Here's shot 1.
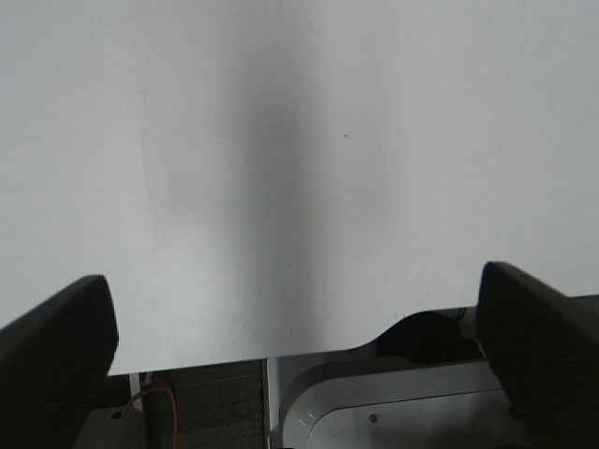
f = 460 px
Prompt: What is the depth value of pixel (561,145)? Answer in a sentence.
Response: Its depth is about 352 millimetres.

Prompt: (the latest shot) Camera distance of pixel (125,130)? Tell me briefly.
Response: Roughly 300 millimetres.

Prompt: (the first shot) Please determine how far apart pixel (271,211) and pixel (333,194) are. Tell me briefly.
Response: Around 45 millimetres, point to point.

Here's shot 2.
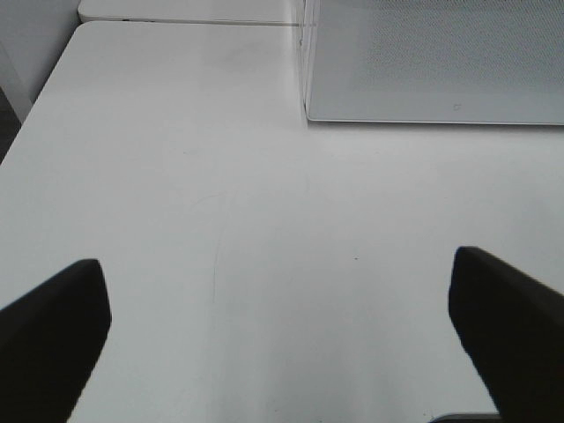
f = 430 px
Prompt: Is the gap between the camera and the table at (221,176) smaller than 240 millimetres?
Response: No

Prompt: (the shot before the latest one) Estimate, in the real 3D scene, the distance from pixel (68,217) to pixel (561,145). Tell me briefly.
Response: Roughly 355 millimetres in a straight line.

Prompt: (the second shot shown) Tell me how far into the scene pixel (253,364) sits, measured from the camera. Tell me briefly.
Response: Close to 349 millimetres.

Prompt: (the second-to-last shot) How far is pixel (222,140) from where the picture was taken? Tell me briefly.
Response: About 310 millimetres.

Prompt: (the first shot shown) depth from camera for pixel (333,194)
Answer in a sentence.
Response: I'd say 327 millimetres.

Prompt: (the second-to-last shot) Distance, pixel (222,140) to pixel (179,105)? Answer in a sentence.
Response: I get 35 millimetres.

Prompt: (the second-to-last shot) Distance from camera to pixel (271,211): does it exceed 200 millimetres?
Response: Yes

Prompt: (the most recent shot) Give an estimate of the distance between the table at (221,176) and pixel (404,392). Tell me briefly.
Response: Just about 276 millimetres.

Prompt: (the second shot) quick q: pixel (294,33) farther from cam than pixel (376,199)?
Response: Yes

